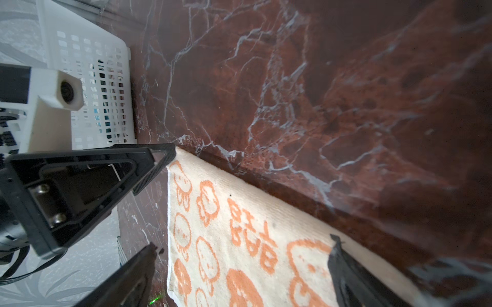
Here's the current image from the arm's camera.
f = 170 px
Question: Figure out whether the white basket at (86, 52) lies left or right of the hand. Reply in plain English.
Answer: Left, as far as I can tell.

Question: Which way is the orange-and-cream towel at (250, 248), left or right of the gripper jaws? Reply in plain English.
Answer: The answer is right.

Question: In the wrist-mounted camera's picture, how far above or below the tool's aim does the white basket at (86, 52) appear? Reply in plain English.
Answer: Go 9.8 cm up.

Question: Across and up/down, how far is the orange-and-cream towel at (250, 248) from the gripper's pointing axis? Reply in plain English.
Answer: Go 1.1 cm right and 4.9 cm down.

